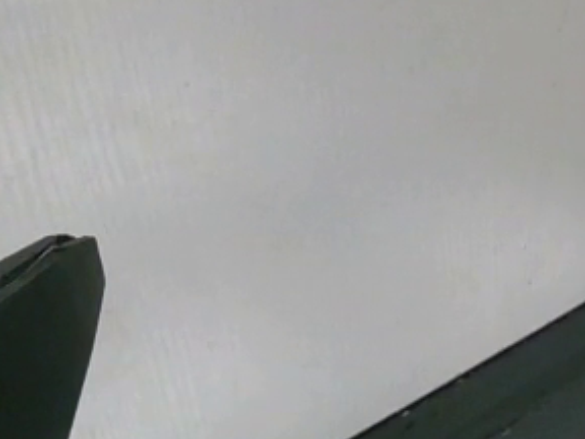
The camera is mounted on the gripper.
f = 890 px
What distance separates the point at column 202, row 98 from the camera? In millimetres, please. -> 386
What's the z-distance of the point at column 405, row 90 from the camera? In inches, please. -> 17.6
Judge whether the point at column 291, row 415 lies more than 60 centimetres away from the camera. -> no
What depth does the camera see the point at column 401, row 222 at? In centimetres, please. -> 48.2
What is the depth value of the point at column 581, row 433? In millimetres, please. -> 675
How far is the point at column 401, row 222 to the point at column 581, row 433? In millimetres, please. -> 300
